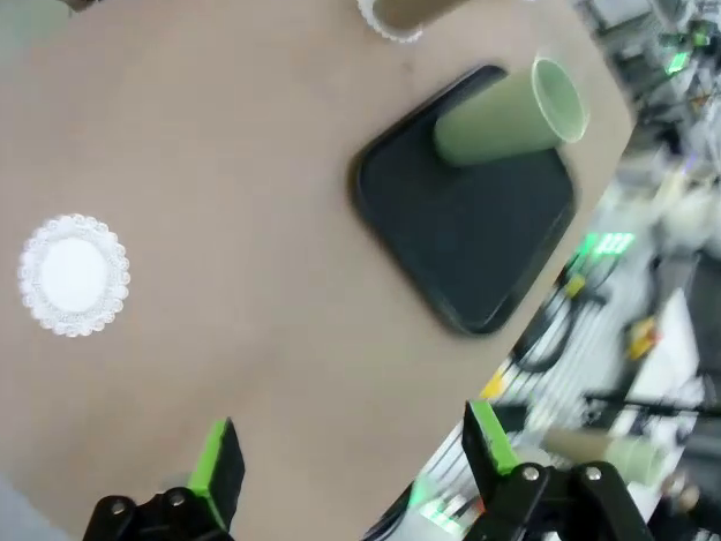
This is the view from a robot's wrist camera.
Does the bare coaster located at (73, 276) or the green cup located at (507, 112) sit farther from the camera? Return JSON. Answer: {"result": "green cup"}
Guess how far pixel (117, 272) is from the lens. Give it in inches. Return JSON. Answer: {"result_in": 11.2}
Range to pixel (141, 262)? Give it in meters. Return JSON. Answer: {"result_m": 0.294}
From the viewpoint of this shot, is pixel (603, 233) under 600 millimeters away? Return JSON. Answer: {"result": false}
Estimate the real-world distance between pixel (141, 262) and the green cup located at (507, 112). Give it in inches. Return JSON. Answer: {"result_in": 13.2}
